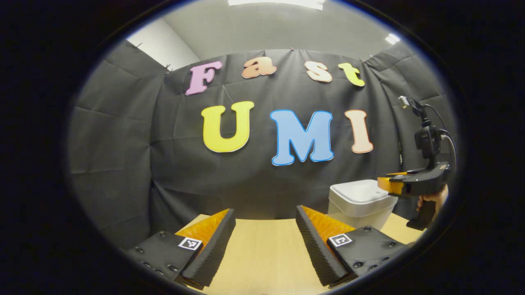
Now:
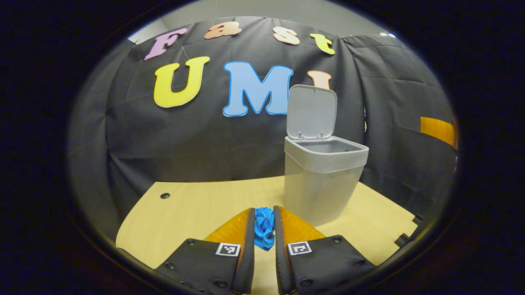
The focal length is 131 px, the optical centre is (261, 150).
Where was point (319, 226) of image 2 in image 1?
hidden
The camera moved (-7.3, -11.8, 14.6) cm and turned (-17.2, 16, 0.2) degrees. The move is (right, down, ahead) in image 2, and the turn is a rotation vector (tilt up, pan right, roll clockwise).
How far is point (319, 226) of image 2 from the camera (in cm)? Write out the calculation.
Match in image 1: hidden, so can't triangulate
Depth by eye: about 39.3 cm
